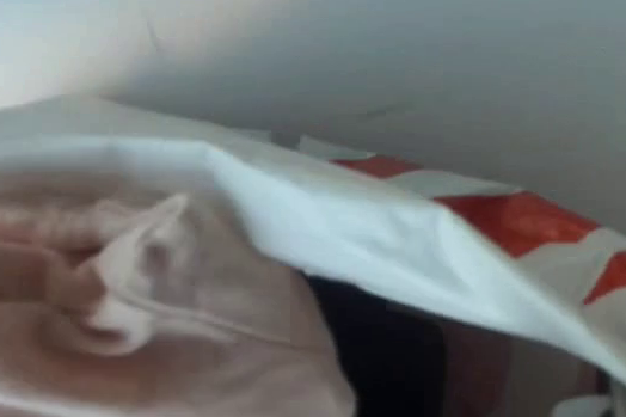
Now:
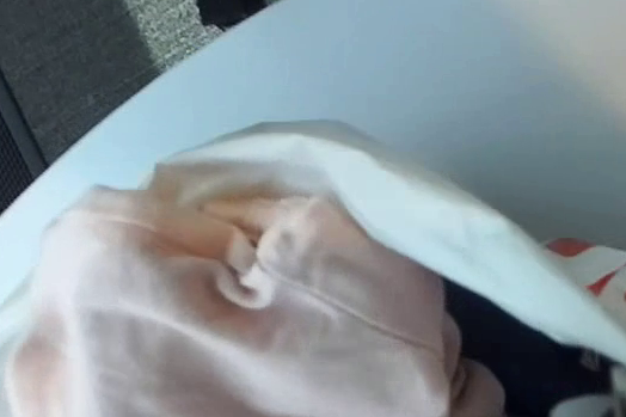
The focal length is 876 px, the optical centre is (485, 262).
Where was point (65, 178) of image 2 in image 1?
out of view
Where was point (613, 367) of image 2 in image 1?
on the gripper
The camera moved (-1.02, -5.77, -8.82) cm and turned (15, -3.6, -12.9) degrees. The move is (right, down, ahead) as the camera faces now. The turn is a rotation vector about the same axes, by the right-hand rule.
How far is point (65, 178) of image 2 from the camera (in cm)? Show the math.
Same point in image 1: out of view, so can't triangulate
Depth by eye ≈ 38.4 cm
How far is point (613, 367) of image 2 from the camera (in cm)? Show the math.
Same point in image 1: it moves with the camera, so can't triangulate
Depth by eye ≈ 14.6 cm
